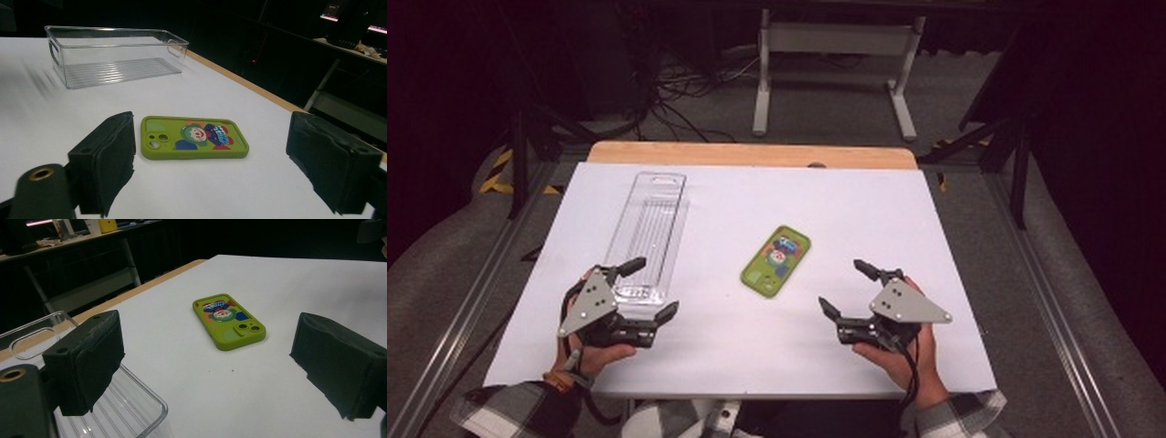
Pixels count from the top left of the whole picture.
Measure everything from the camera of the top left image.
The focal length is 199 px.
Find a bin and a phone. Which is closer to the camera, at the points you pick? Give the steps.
Bin: at (114, 55), depth ≈ 35.0 cm
Phone: at (193, 137), depth ≈ 27.8 cm
Compare the depths: 27.8 < 35.0
Closer to the camera: phone
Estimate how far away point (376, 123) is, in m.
1.370
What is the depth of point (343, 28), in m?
1.015
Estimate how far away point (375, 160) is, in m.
0.062
